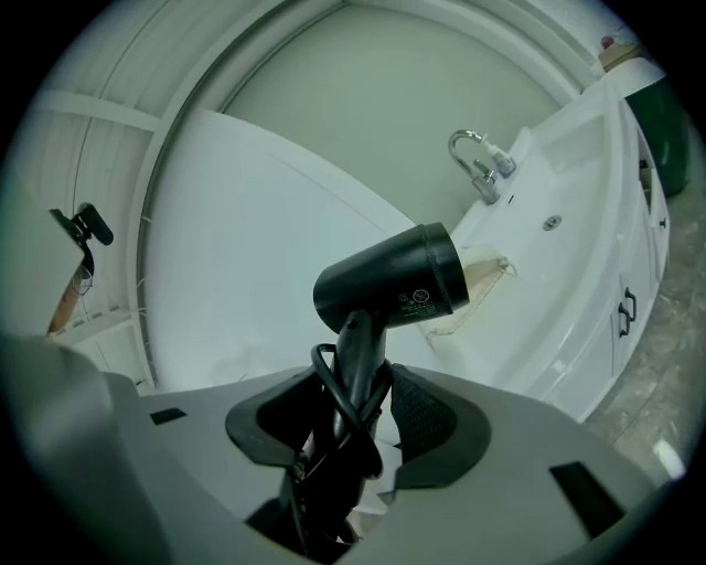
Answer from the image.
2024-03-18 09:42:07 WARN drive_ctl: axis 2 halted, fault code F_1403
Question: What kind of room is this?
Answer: It looks like a bathroom with a white sink and pale green-grey wall.

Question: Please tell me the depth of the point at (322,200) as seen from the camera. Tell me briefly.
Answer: That's 59.8 cm.

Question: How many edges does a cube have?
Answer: 12 edges

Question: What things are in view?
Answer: A black hair dryer, a white sink with a chrome faucet, a cabinet with dark handles, a beige cloth-like item and a dark green object are in view.

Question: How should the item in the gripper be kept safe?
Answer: Keep it dry, away from water.

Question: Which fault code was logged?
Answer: F_1403

